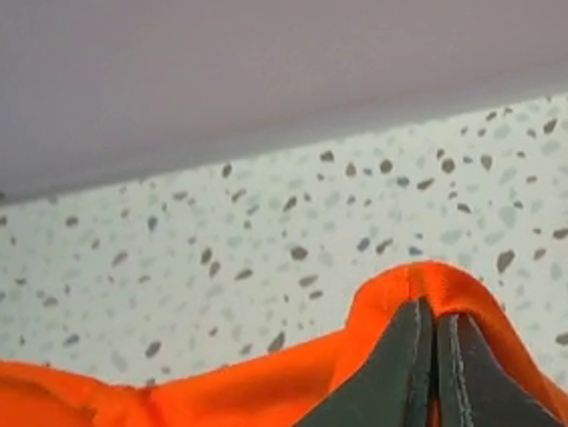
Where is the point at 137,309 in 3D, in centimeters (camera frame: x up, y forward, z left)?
(-10.1, 87.7, 14.9)

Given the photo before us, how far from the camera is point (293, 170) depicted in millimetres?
900

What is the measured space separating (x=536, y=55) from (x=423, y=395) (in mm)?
767

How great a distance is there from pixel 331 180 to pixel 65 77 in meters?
0.321

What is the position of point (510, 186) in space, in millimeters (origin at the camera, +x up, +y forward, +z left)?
(27, 751, -220)

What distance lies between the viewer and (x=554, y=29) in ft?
2.527

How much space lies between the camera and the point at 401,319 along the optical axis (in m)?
0.131

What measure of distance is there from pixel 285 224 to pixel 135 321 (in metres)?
0.184

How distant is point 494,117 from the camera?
0.813 meters

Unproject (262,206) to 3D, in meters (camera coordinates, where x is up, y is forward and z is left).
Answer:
(0.007, 0.887, 0.020)

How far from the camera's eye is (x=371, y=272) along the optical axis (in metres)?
0.766

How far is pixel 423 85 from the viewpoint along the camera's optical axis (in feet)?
2.824

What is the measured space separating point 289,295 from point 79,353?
0.781ft

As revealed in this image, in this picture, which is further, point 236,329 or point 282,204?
point 282,204

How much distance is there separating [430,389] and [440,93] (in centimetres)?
78.6

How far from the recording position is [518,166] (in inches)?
29.98

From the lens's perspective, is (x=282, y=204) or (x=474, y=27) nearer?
(x=474, y=27)

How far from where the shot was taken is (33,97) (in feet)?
3.204

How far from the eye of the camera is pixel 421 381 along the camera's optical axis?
0.101 metres

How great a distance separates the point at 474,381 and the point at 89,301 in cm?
85.4
